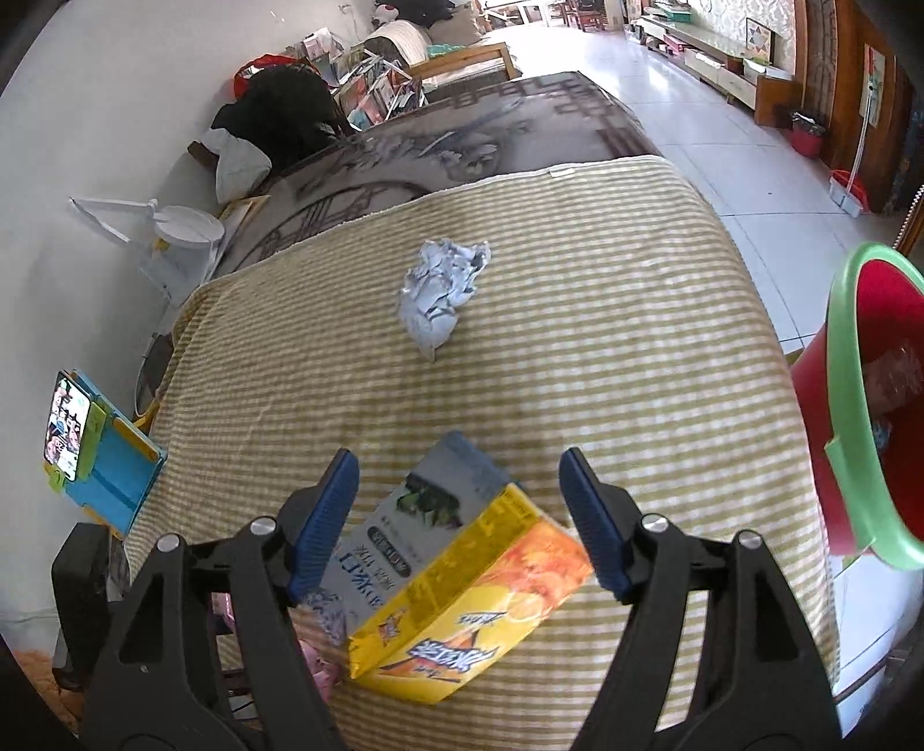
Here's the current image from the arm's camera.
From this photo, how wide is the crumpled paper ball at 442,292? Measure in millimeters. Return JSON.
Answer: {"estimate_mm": 48}
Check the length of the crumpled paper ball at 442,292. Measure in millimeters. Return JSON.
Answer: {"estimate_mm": 75}
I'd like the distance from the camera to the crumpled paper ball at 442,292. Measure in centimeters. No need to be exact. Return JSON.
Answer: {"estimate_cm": 24}
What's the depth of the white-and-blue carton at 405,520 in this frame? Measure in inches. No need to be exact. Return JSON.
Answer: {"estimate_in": 7}
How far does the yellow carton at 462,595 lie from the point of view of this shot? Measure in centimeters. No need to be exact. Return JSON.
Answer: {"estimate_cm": 13}
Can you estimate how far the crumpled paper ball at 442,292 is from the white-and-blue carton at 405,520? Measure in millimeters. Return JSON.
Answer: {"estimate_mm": 146}
